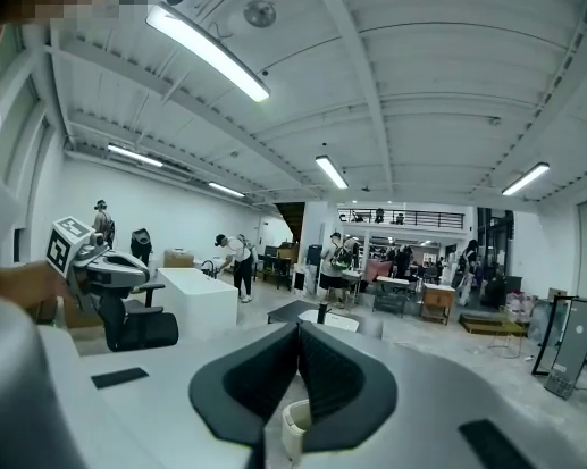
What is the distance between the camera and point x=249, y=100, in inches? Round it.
Its depth is about 66 in.
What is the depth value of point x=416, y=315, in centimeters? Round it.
I'd estimate 315 cm.
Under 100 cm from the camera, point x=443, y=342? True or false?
False.
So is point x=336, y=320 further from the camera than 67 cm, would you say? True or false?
True.
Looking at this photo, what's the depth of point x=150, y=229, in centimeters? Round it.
Maybe 370 cm.
